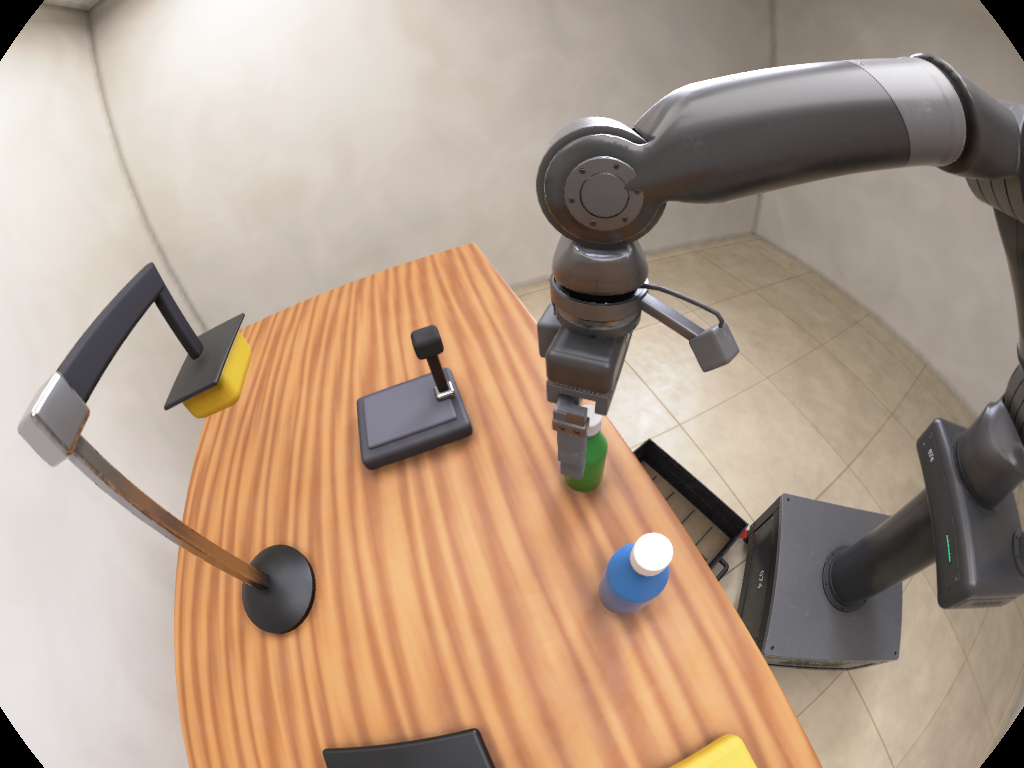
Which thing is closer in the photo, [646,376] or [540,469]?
[540,469]

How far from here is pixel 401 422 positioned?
0.482 metres

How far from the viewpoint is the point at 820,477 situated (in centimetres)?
107.7

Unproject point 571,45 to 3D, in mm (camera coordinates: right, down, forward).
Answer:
(307, -1745, 1288)

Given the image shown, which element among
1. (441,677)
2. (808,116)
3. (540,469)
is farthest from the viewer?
(540,469)

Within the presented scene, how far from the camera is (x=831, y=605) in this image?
549 mm

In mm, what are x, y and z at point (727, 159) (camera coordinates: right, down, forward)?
(107, -111, 135)

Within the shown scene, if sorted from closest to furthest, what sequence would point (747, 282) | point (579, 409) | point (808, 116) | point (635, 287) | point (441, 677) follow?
point (808, 116), point (635, 287), point (579, 409), point (441, 677), point (747, 282)

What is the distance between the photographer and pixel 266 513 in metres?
0.430

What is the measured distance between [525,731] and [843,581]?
868mm

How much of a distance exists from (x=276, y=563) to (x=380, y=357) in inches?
15.87

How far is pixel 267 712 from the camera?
230 mm

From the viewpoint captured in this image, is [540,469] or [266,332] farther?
[266,332]

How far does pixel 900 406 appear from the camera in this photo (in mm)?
1183

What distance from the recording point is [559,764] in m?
0.205

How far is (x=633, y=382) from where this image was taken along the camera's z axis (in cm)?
156.9

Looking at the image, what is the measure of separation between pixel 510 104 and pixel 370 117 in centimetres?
68.9

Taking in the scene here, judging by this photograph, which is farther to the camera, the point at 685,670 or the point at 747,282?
the point at 747,282

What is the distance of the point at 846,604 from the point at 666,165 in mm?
1089

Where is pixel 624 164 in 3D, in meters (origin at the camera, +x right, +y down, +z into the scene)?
(0.055, -0.107, 0.149)

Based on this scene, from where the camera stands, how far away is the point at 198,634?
0.287 m

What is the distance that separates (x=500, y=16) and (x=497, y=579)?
209.4cm

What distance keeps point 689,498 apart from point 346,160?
6.691 ft
